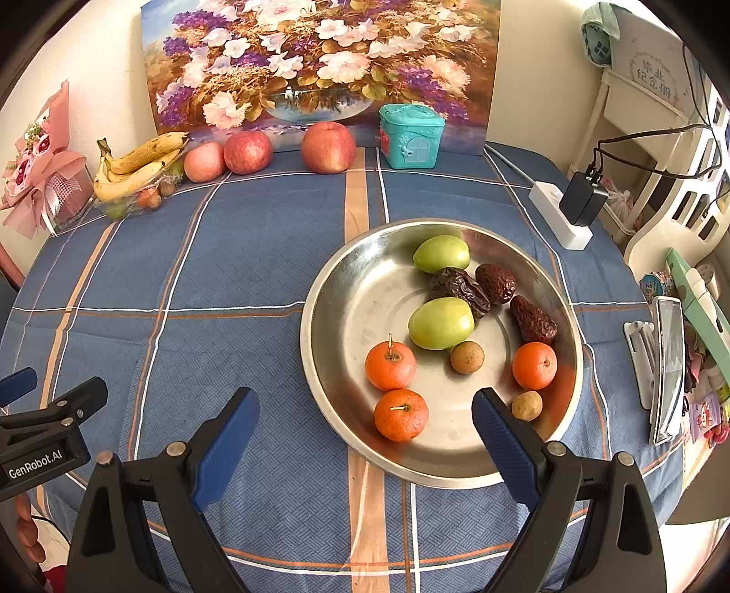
Between the spot at (202, 207) and the steel dish near (346, 292), the distance is 10 inches.
Between the spot at (273, 103) and the tangerine near (400, 414), the distance is 18 inches.
Between the spot at (461, 258) and the spot at (554, 359), the distance is 5 inches.
Between the spot at (412, 343) and the spot at (601, 314), the distance is 9 inches.
The depth of the steel dish near (346, 292) is 9 inches.
